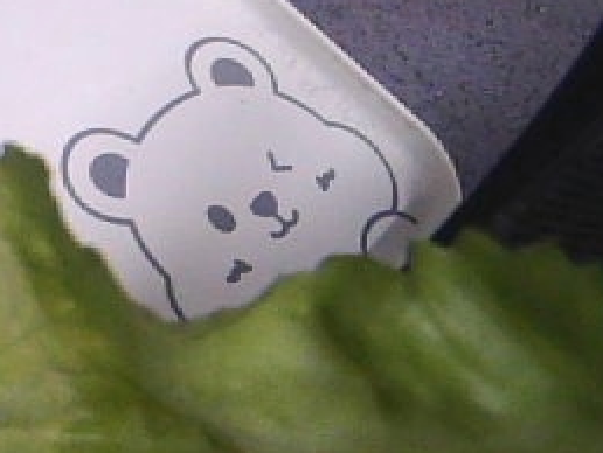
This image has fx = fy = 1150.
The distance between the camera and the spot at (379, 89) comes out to 42cm.
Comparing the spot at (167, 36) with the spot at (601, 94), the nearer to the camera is the spot at (601, 94).
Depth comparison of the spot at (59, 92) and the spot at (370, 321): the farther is the spot at (59, 92).
